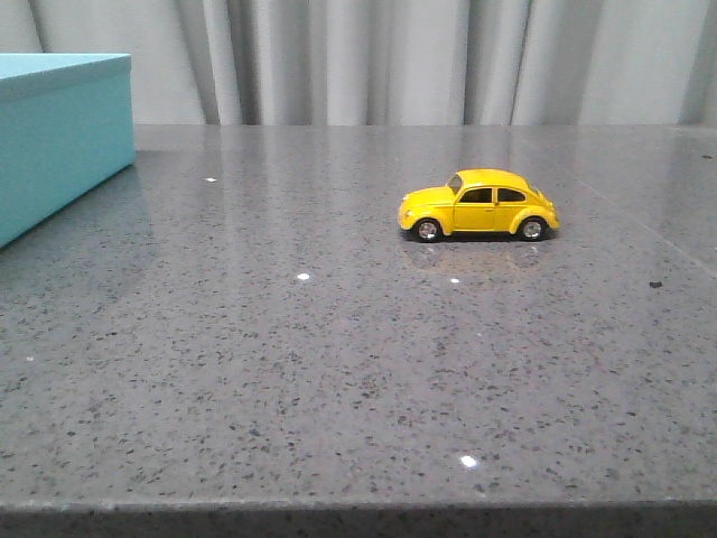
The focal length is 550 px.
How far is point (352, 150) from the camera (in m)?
0.765
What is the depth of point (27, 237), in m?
0.363
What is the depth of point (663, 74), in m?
0.743
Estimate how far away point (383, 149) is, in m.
0.843
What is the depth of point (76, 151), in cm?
42.9
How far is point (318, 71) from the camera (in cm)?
82.7
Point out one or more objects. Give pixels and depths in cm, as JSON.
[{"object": "yellow toy beetle car", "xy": [484, 198], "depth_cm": 35.4}, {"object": "grey pleated curtain", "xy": [196, 63], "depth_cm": 78.9}]
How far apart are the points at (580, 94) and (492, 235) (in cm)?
54.9
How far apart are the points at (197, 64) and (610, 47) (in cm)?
58.4
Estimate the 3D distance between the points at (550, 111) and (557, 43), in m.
0.089
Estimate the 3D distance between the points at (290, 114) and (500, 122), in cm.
29.1
